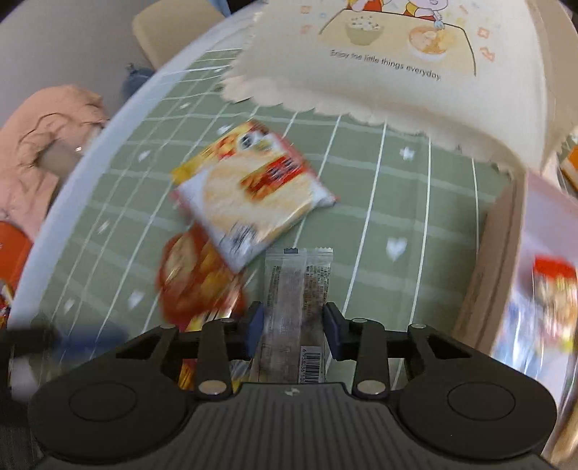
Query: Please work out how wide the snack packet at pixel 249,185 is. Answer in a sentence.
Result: The snack packet at pixel 249,185 is roughly 0.095 meters across.
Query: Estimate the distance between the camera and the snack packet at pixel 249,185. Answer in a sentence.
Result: Looking through the camera, the snack packet at pixel 249,185 is about 0.204 meters away.
